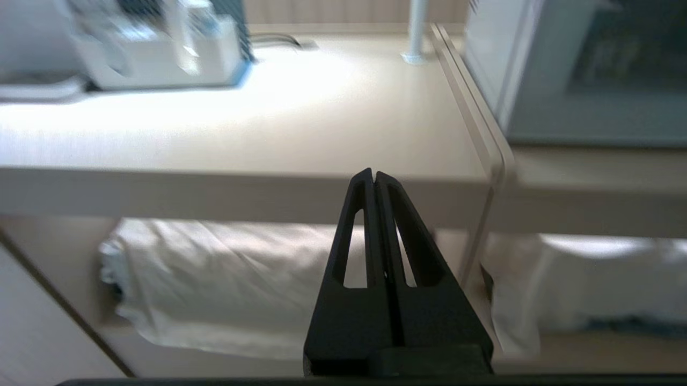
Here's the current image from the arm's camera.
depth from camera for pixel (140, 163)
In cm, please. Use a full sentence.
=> In this image, the depth of pixel (140, 163) is roughly 50.2 centimeters.
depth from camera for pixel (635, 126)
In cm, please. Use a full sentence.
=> In this image, the depth of pixel (635, 126) is roughly 47.9 centimeters.
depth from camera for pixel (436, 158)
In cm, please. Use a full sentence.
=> In this image, the depth of pixel (436, 158) is roughly 49.4 centimeters.
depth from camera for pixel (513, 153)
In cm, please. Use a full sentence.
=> In this image, the depth of pixel (513, 153) is roughly 50.2 centimeters.
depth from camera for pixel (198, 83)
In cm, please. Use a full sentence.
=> In this image, the depth of pixel (198, 83) is roughly 71.1 centimeters.
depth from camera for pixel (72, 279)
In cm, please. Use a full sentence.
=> In this image, the depth of pixel (72, 279) is roughly 77.3 centimeters.
